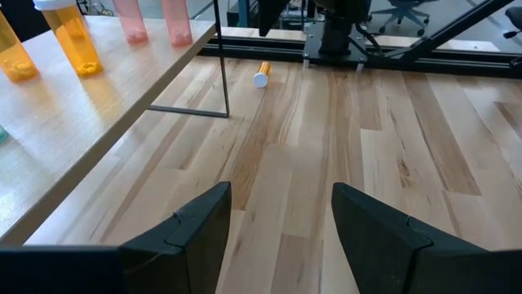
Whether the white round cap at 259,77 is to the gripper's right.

No.

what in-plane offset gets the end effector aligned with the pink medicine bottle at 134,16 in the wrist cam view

The sideways and vertical offset from the gripper's axis to the pink medicine bottle at 134,16 is 14.5 centimetres left and 9.2 centimetres up.

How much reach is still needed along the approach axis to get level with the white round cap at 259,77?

Looking down the gripper's axis, the fingertips are behind the white round cap at 259,77 by 39.9 centimetres.

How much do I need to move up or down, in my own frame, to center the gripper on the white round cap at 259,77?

The end-effector-frame vertical offset from the gripper line to the white round cap at 259,77 comes out to 1.5 centimetres up.

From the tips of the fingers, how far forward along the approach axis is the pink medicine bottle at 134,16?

The remaining forward travel before the fingers are even with the pink medicine bottle at 134,16 is 20.7 centimetres.

